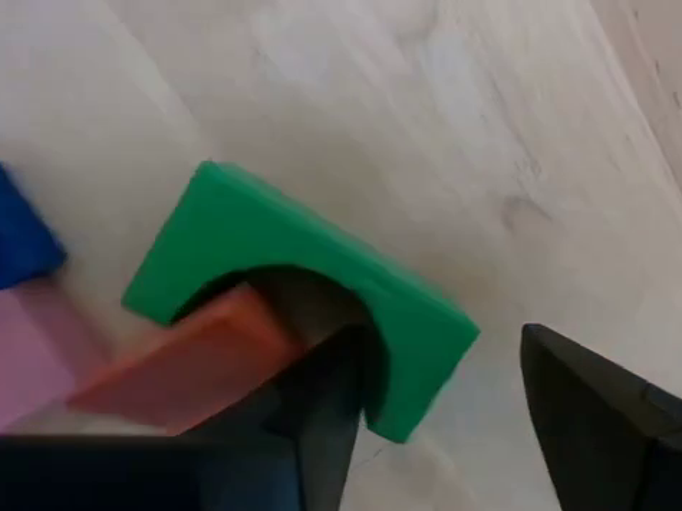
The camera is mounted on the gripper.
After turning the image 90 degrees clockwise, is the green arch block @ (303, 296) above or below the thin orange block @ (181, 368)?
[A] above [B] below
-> [B] below
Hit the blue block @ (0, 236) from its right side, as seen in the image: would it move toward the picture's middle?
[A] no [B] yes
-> [A] no
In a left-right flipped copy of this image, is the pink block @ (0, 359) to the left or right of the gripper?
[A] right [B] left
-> [A] right
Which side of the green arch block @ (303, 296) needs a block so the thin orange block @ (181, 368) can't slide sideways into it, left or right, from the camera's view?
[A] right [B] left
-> [B] left
